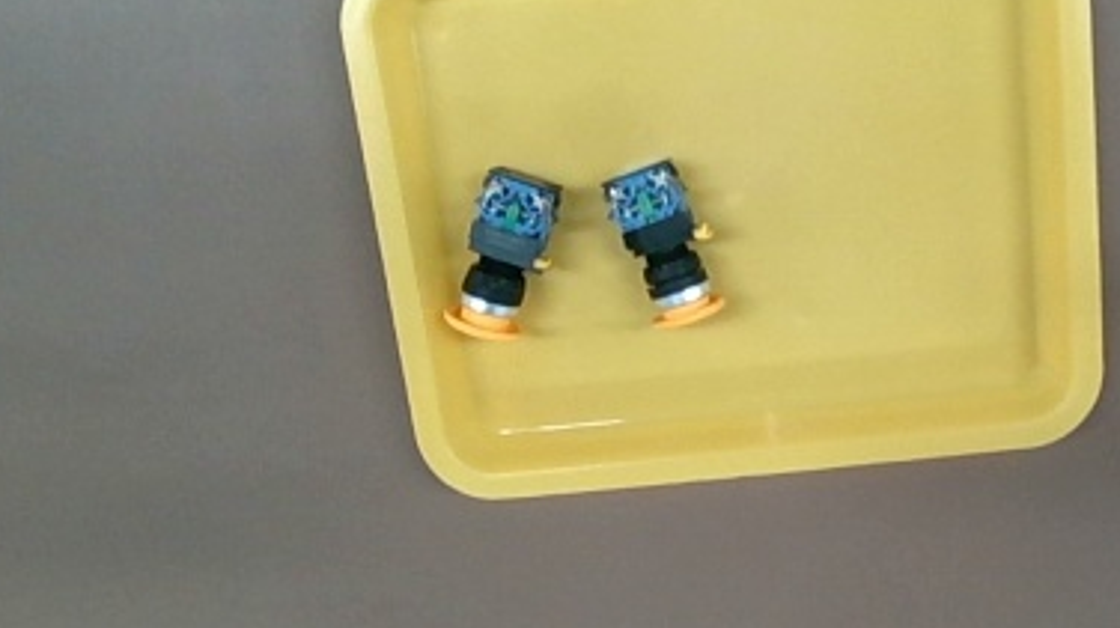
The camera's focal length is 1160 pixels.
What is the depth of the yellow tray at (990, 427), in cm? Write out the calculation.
Actual size ~ 33.6 cm
Opposite edges: (377, 231), (1097, 152)
Size in pixels = sqrt((1097 - 377)**2 + (231 - 152)**2) = 724 px
Distance from the camera = focal length * actual size / size in pixels = 1160 * 33.6 / 724 = 53.8 cm
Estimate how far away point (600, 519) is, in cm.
59.9
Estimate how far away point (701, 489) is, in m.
0.594
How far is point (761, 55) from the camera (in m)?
0.539
